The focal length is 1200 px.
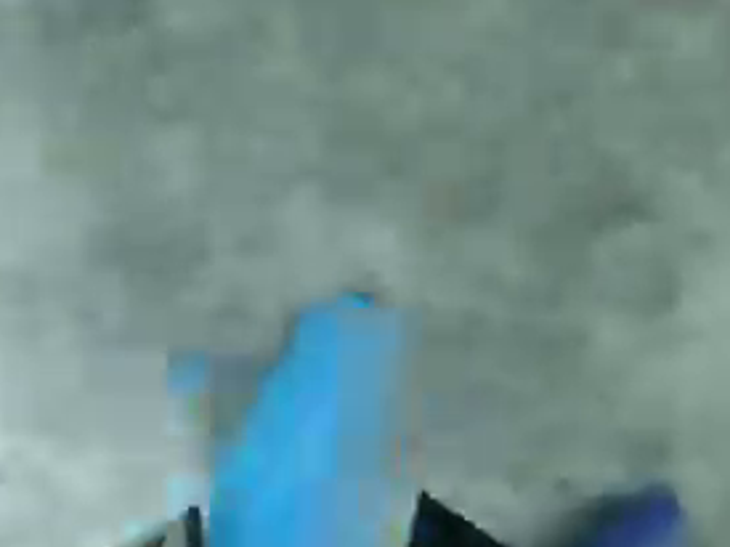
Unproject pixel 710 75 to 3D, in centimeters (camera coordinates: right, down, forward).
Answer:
(3.3, -1.9, 11.9)

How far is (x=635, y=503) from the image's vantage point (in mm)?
137

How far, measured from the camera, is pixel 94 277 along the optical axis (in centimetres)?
12.6

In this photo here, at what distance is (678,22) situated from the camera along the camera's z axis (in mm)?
118

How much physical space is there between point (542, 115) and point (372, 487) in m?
0.045

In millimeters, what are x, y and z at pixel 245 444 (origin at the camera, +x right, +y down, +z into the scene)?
(-13, 19, 132)

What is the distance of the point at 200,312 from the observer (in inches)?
5.01

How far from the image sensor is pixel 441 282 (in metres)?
0.127

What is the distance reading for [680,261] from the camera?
0.416ft

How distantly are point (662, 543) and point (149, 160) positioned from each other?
7.2cm

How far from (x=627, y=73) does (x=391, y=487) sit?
5.1 centimetres

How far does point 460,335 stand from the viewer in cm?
12.9

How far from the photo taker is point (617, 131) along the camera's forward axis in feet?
0.399

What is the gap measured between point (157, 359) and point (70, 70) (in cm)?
3.1

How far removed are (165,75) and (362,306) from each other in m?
0.031

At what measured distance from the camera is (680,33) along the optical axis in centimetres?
11.8

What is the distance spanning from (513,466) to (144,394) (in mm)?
42

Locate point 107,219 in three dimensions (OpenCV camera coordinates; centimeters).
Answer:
(-2.6, -0.6, 12.4)
